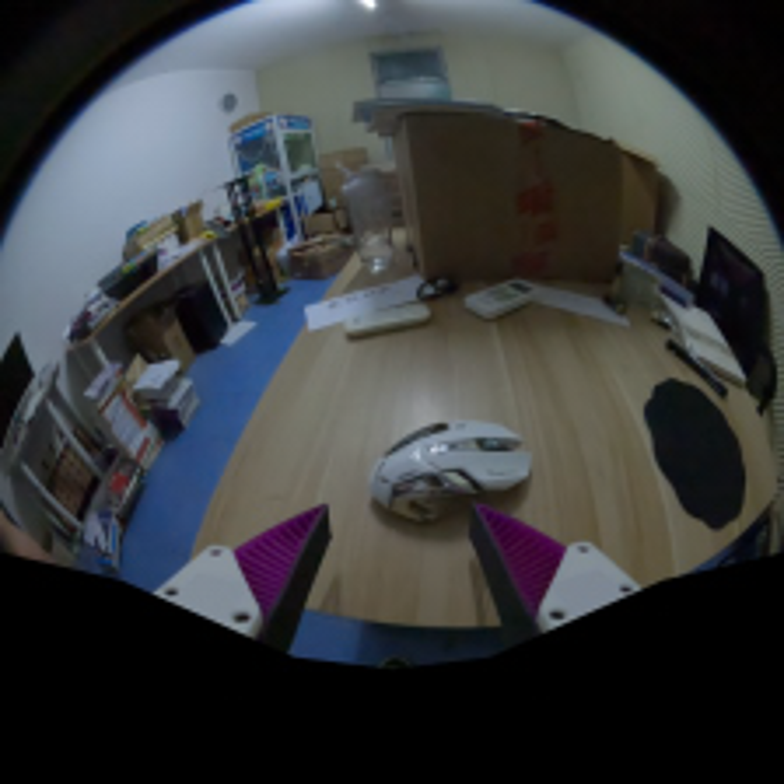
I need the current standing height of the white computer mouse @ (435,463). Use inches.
I'd say 1.6 in.

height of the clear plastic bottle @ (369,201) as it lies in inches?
I'd say 7.8 in.

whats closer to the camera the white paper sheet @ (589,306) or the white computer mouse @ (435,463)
It looks like the white computer mouse is nearer.

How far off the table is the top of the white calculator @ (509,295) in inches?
Its top is 0.8 in up.

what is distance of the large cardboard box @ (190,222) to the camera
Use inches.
I'd say 66.3 in.

